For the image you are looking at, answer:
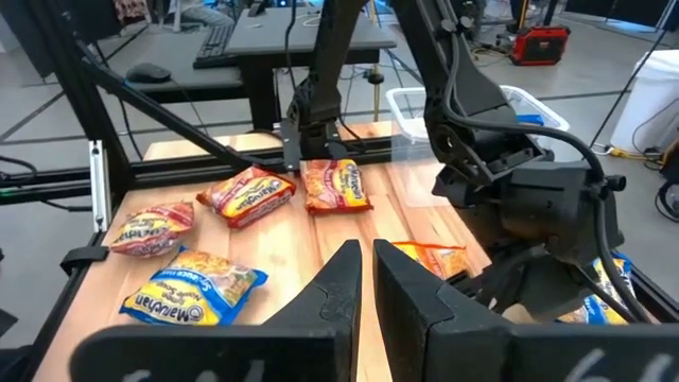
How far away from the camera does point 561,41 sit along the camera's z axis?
144.90 inches

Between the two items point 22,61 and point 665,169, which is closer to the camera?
point 665,169

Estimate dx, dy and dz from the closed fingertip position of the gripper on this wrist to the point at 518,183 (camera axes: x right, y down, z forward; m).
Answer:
(0.145, -0.027, 0.184)

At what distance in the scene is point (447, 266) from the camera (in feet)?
1.475

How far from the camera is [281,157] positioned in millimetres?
709

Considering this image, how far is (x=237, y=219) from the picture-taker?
54.1cm

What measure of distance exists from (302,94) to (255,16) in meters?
0.801

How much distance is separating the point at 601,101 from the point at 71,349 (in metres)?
3.863

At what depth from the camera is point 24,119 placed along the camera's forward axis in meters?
2.921

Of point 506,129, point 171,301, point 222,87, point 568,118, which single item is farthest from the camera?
point 568,118

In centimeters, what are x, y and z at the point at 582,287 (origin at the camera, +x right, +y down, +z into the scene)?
(21.7, 8.3, 30.0)

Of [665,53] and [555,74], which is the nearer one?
[665,53]

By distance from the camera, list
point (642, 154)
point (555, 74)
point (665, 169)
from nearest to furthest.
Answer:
point (665, 169), point (642, 154), point (555, 74)

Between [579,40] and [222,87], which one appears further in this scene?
[579,40]

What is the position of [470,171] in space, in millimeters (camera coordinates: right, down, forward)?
(121, -19, 310)

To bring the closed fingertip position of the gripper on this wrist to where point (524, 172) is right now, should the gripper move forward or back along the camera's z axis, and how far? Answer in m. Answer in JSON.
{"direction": "forward", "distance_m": 0.182}

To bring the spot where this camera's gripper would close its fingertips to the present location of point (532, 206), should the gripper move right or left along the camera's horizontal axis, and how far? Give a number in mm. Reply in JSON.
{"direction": "right", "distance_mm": 149}

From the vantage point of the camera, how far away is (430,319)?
0.063 meters

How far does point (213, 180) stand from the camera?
66.4cm

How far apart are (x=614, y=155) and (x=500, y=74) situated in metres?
1.598

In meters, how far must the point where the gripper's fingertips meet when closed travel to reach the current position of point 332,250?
0.414

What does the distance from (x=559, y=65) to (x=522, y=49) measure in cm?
48.1

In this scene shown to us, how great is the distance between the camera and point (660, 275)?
1515 mm

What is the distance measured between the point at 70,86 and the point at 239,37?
1.806 ft

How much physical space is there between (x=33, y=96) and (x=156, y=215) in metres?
4.030

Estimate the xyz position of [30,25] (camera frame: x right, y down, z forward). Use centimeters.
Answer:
(-40.6, -22.1, 45.5)

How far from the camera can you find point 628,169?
2.179 m
